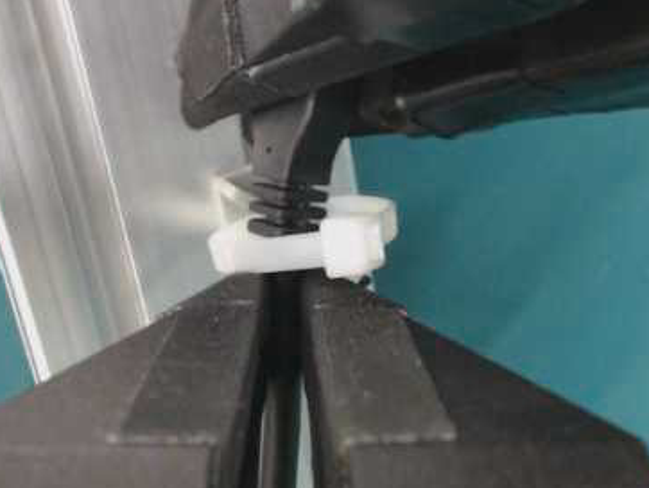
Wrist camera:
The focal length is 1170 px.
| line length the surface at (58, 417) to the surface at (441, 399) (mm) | 32 |
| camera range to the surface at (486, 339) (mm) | 257 |
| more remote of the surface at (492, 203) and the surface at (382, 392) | surface at (492, 203) |
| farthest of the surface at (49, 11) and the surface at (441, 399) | surface at (49, 11) |
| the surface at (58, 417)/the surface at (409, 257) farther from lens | surface at (409, 257) |
